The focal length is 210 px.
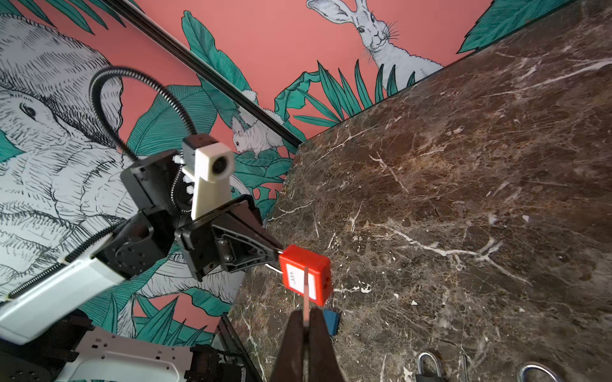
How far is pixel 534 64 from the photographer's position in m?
0.32

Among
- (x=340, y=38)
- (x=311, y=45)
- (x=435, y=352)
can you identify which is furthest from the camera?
(x=311, y=45)

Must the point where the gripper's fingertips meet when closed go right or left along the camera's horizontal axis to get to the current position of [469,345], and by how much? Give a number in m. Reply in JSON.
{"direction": "right", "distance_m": 0.186}

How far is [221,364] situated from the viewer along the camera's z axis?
1.641ft

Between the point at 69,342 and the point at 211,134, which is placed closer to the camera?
the point at 69,342

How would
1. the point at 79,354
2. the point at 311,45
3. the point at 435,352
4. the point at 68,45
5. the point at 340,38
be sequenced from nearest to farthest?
the point at 435,352, the point at 79,354, the point at 340,38, the point at 311,45, the point at 68,45

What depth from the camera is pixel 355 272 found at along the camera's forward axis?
0.40 meters

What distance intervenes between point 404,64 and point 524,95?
28.1cm

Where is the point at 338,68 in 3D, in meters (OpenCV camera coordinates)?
(0.099, -0.342, 0.604)

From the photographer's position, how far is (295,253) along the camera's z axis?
20.2 cm

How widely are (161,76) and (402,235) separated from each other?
89.3 cm

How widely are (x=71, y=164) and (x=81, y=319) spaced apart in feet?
1.52

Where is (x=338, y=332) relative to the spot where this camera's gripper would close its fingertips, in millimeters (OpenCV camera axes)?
(63, 170, 282)

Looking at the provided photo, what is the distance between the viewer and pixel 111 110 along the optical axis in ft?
2.19

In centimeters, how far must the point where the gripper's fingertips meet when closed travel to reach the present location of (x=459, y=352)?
25.6

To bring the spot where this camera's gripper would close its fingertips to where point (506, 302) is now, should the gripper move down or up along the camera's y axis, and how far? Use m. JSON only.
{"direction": "down", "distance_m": 0.054}

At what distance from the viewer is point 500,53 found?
14.49 inches

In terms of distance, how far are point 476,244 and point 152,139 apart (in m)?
0.89

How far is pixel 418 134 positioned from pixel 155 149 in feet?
2.58

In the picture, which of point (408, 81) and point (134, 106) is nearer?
point (408, 81)

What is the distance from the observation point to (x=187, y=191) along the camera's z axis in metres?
0.28

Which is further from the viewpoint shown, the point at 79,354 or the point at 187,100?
the point at 187,100

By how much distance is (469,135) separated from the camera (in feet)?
1.14

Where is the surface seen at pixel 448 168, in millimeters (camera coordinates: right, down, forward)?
(237, -45, 349)

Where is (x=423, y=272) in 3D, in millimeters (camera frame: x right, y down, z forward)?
(174, 100, 309)

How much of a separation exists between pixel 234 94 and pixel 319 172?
488 mm

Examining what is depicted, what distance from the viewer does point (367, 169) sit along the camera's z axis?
511 mm
